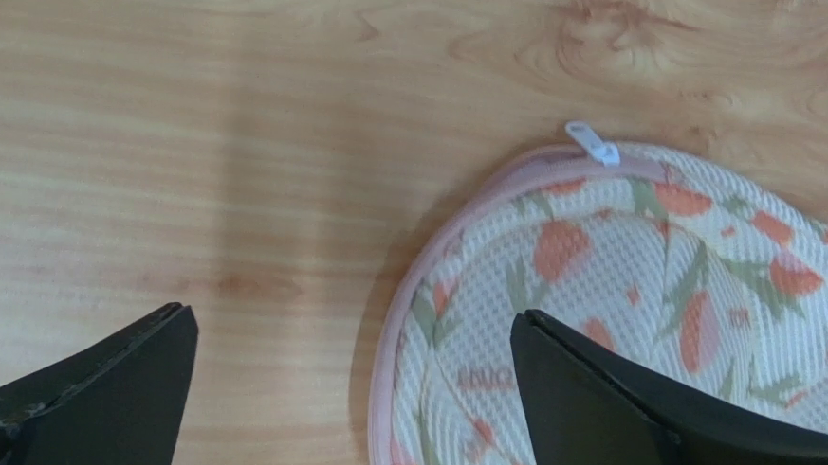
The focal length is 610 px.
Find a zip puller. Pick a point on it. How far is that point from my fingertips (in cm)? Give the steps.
Where the fingertips would meet: pixel (350, 320), depth ≈ 14.9 cm
Zip puller: pixel (603, 151), depth ≈ 21.4 cm
Ahead = object depth − fingertip depth = 21.4 − 14.9 = 6.5 cm
Right of the fingertips ≈ 8.9 cm
Down from the fingertips ≈ -5.2 cm
Total distance = √(ahead² + right² + down²) = √(6.5² + 8.9² + (-5.2)²) = 12.2 cm
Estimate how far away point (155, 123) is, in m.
0.194
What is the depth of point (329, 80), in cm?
20.1
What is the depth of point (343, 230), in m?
0.211
